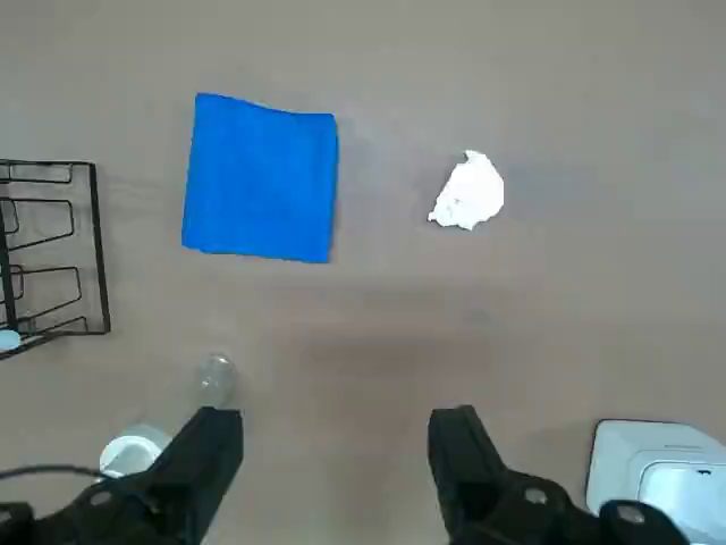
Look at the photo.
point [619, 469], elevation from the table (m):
0.071
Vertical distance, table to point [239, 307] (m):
0.000
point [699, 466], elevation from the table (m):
0.116
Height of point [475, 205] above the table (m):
0.028
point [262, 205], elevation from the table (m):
0.034
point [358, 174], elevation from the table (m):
0.000
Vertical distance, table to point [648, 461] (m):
0.111
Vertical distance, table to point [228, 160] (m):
0.036
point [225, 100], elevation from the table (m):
0.032
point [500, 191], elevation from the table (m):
0.028
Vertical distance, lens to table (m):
0.582
